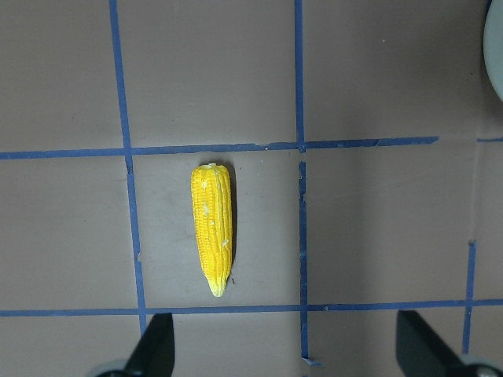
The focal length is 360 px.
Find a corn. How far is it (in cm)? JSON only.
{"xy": [210, 182], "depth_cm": 46.0}
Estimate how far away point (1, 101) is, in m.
0.493
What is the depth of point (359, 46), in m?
0.472
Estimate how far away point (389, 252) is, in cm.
51.9
